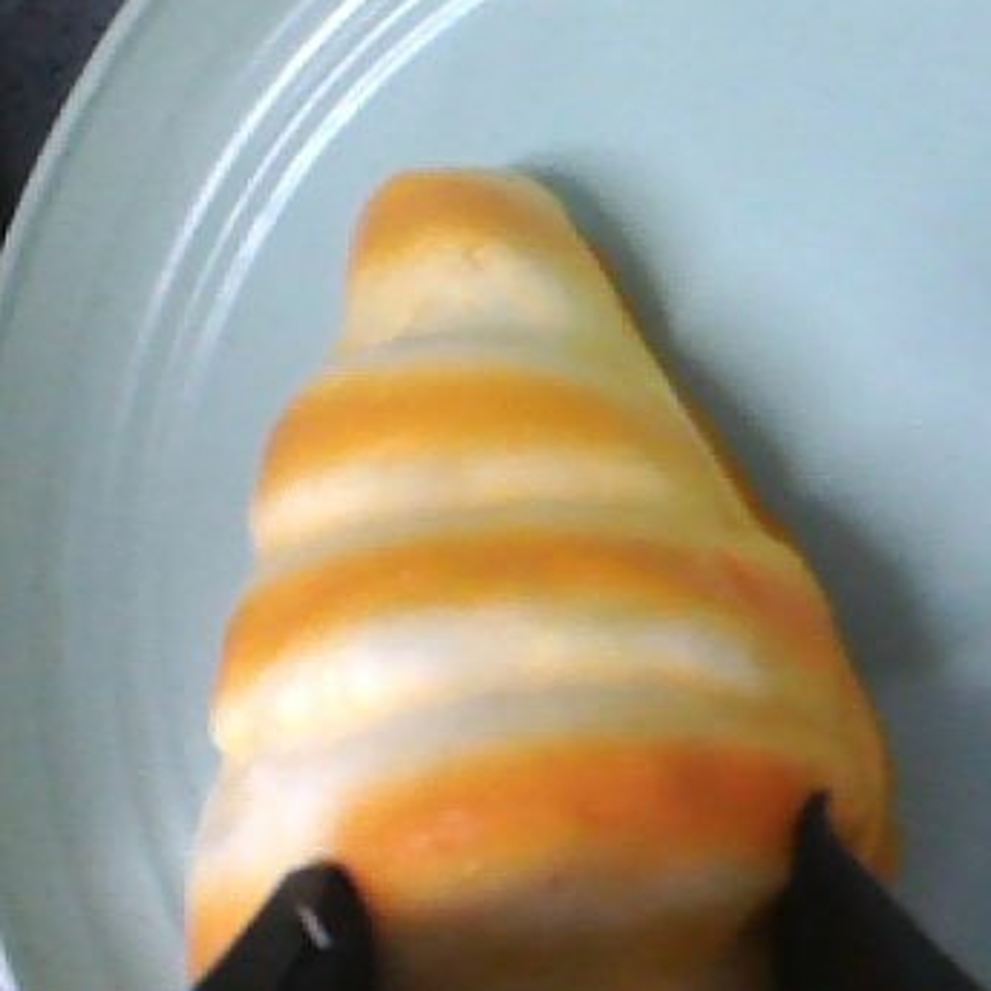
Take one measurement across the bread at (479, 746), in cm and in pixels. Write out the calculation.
Real size ≈ 5.9 cm
Edge pixels: (215, 710), (886, 802)
Apparent size = √((886 - 215)² + (802 - 710)²) = 677 px
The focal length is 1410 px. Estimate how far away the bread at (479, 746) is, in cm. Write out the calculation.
Depth = focal length × real size / apparent size = 1410 × 5.9 / 677 = 12.3 cm
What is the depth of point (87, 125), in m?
0.197
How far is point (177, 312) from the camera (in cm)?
20.5
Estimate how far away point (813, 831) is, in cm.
11.2
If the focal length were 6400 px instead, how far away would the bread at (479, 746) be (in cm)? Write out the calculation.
Depth = focal length × real size / apparent size = 6400 × 5.9 / 677 = 55.8 cm
